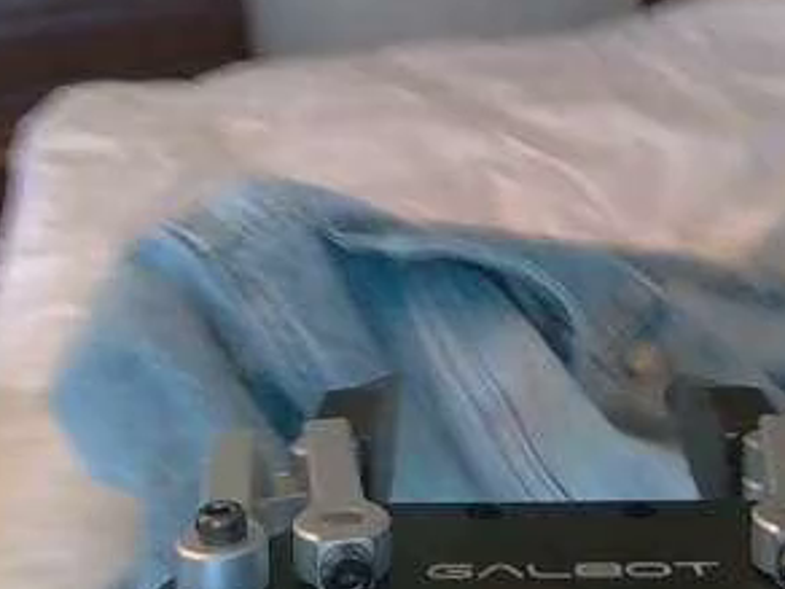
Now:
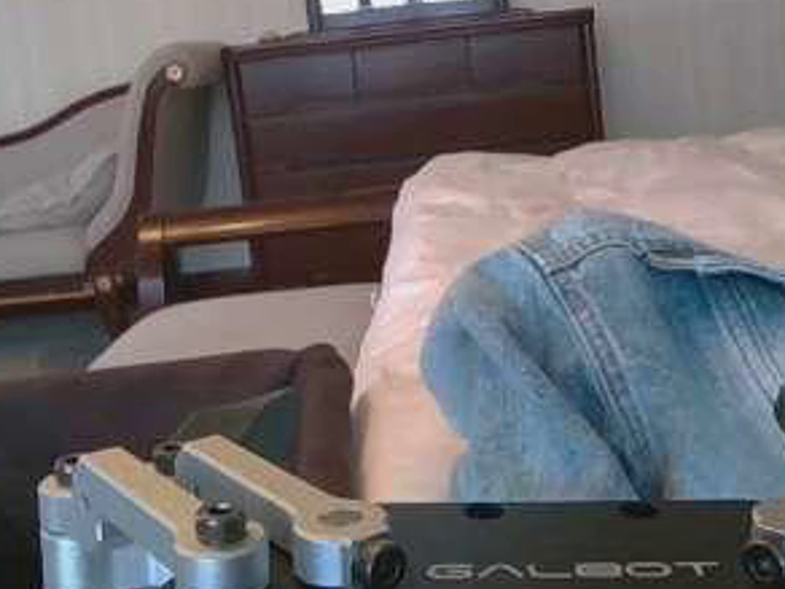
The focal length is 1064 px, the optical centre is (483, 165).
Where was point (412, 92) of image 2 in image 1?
[35, 12]
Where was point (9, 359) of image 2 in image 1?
out of view
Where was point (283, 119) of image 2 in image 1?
out of view
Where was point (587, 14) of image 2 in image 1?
out of view
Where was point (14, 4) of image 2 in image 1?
out of view
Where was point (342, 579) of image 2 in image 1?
moved
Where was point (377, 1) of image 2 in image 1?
out of view
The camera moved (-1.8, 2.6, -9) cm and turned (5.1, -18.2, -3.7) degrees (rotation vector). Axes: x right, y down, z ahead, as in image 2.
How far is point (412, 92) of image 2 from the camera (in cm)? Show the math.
In image 1: (35, 12)
Lens distortion: small
With the camera's turn undone = (35, 12) rotated by (-5.1, 18.2, 3.7) degrees = (406, 100)
Disparity in y = 100 − 92 = 8 px, too small to triangulate
Estimated depth ≈ 326.6 cm
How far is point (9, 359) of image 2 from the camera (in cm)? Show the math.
In image 1: out of view, so can't triangulate
Estimated depth ≈ 309.1 cm
